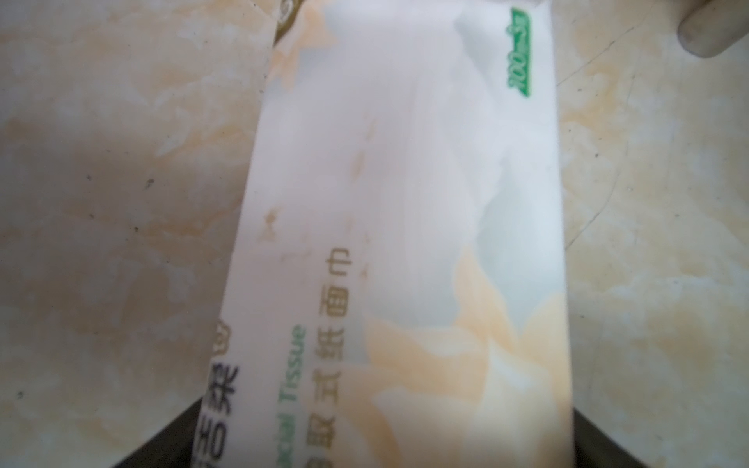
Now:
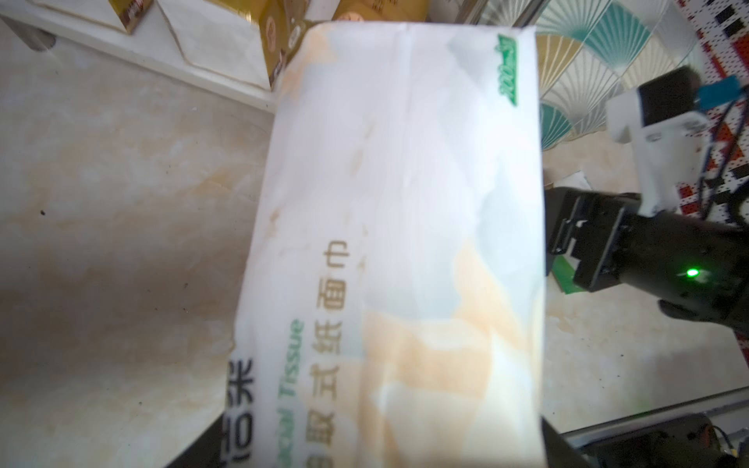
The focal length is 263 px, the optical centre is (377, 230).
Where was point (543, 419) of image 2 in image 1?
moved
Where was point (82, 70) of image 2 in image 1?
out of view
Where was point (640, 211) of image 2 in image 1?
out of view
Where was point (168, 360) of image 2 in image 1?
[86, 322]
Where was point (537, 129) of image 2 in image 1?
moved
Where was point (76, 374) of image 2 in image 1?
out of view
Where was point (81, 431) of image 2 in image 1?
out of view
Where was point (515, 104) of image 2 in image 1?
moved
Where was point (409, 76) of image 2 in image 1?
moved
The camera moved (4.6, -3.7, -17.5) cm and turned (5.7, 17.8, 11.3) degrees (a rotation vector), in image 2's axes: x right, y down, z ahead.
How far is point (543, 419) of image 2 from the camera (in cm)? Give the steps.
Match in image 1: it moved, so can't triangulate
Estimated depth: about 6.5 cm
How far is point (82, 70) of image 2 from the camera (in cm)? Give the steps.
Match in image 1: out of view, so can't triangulate
Estimated depth: about 30.1 cm
